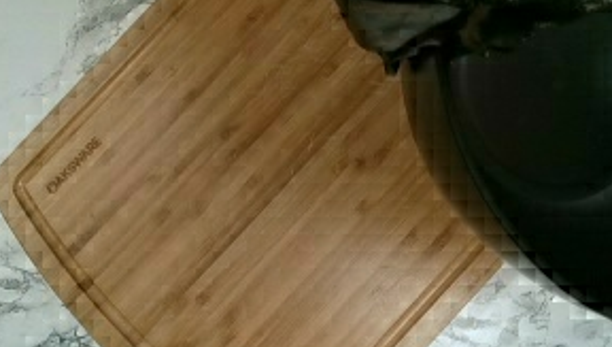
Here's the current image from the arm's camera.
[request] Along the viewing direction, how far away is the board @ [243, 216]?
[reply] Approximately 44.0 cm
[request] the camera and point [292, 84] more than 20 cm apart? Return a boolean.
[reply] True
